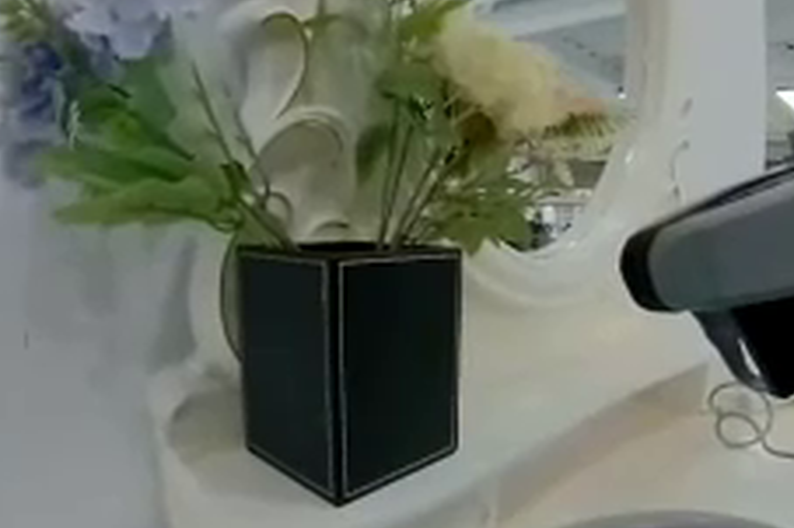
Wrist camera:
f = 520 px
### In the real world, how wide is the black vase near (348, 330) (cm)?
11.5cm

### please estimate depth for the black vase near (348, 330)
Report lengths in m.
0.229m

